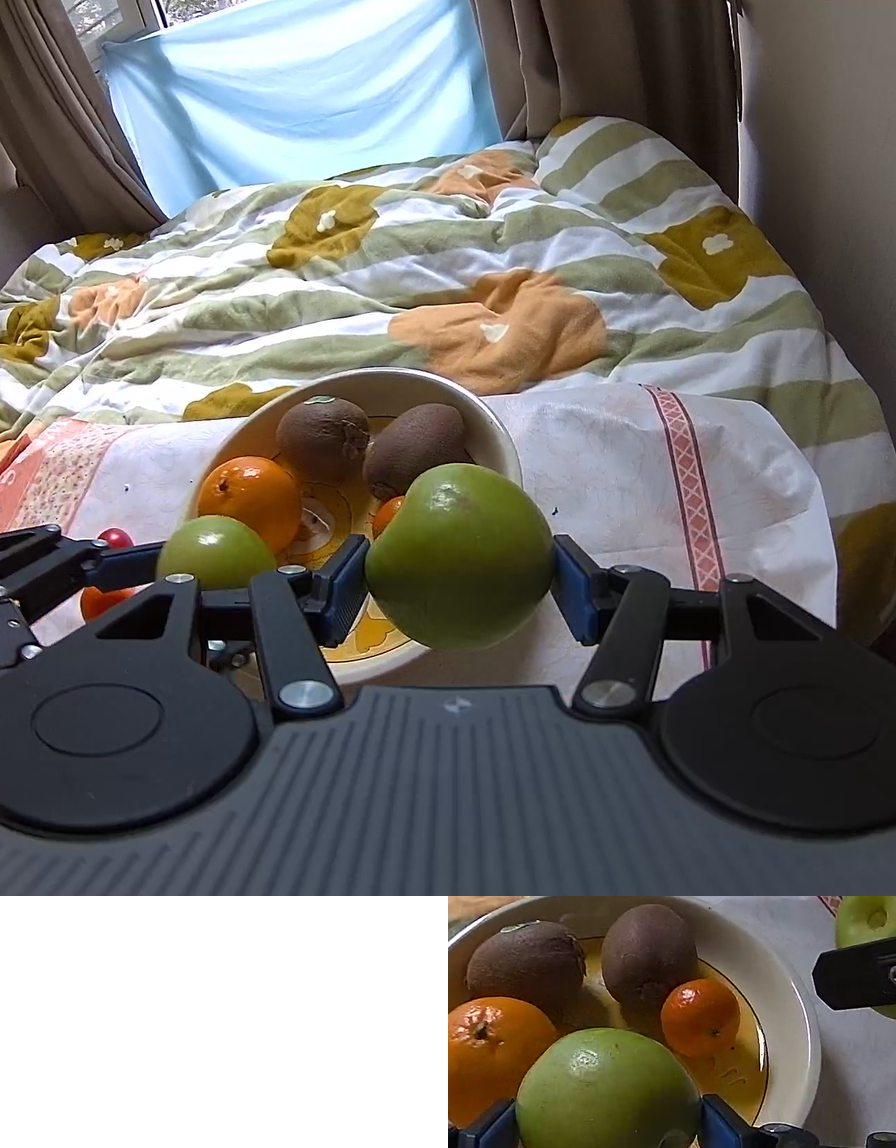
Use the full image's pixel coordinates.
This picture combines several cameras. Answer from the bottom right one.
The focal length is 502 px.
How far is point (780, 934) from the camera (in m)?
0.31
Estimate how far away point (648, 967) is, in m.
0.24
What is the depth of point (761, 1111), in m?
0.21
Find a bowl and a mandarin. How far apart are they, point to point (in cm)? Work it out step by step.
Bowl: pixel (792, 998), depth ≈ 23.3 cm
Mandarin: pixel (701, 1018), depth ≈ 22.3 cm
Difference in the image plane ≈ 4.8 cm
Depth difference = 23.3 − 22.3 = 1.0 cm
Straight-line distance = √(difference in the image plane² + depth difference²) = √(4.8² + 1.0²) = 4.9 cm
